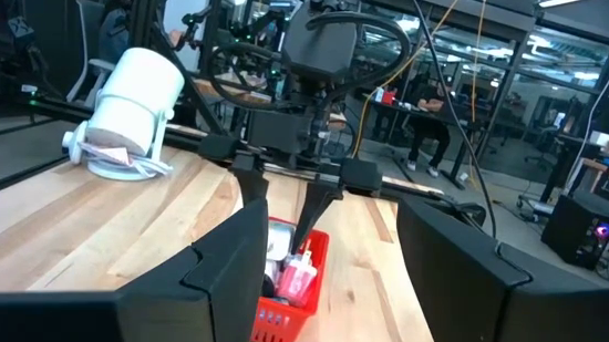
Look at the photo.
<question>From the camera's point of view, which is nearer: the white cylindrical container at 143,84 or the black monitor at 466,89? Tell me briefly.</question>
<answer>The white cylindrical container is in front.</answer>
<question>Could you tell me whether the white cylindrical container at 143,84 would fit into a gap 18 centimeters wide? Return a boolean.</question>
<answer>true</answer>
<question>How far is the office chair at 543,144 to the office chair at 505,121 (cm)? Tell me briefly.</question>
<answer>My estimate is 53.1 centimeters.</answer>
